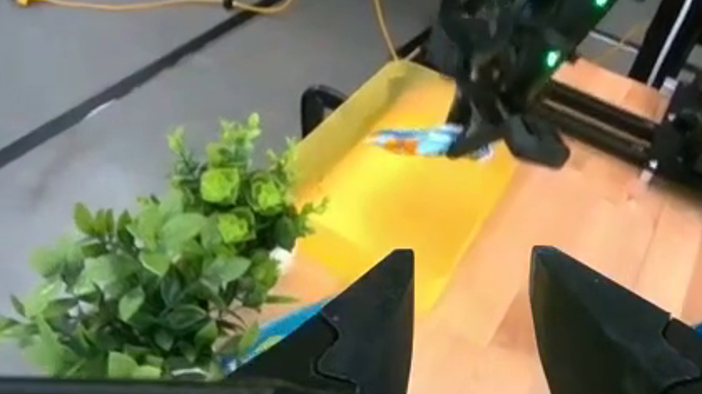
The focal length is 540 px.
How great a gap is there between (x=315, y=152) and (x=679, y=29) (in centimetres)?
65.6

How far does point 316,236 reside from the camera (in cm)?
53.0

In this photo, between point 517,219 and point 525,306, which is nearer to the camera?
point 525,306

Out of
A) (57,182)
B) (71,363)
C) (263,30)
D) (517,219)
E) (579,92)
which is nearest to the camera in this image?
(71,363)

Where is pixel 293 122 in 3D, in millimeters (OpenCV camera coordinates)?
(-194, -260, 1902)

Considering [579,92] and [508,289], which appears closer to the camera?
[508,289]

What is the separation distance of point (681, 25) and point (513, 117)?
0.584 meters

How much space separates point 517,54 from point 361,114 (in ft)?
0.796

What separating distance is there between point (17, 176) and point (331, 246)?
1530mm

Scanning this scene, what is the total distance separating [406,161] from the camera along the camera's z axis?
2.027 ft

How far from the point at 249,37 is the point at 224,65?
0.214 meters

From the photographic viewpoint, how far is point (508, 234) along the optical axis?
556 millimetres

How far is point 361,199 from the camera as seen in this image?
0.575 metres

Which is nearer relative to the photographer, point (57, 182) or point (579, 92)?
point (579, 92)

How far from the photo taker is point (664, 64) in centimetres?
83.6

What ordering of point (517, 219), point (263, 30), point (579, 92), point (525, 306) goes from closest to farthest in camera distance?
point (525, 306)
point (517, 219)
point (579, 92)
point (263, 30)

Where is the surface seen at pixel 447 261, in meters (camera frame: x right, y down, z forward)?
(0.095, 0.063, 0.527)

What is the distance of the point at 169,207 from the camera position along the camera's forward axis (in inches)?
14.36

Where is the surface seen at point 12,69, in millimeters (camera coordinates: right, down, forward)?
(-1201, -459, 2033)

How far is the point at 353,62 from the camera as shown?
7.050ft

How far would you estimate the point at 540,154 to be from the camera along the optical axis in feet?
1.348

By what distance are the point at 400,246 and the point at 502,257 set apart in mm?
104

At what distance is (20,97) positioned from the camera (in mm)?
1934
